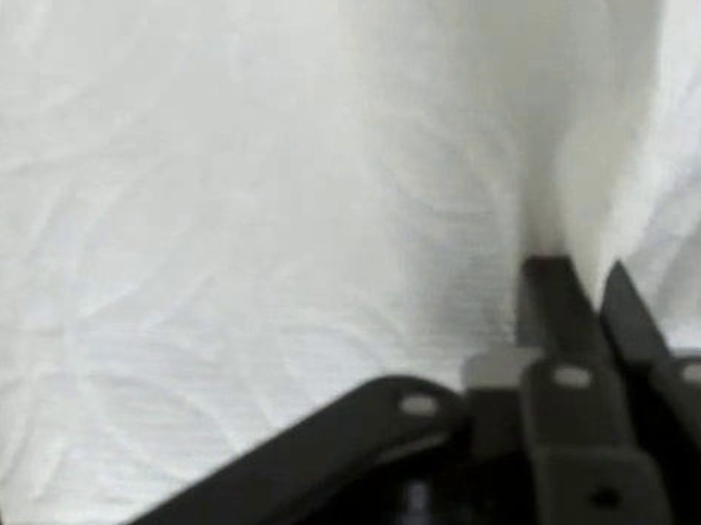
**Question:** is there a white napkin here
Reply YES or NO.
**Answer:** YES

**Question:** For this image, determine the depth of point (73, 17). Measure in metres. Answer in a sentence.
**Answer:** The depth of point (73, 17) is 0.184 m.

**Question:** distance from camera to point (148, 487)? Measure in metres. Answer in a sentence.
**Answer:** Point (148, 487) appears at a camera distance of 0.205 m.

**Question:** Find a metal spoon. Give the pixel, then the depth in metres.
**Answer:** I can't spot any metal spoon.

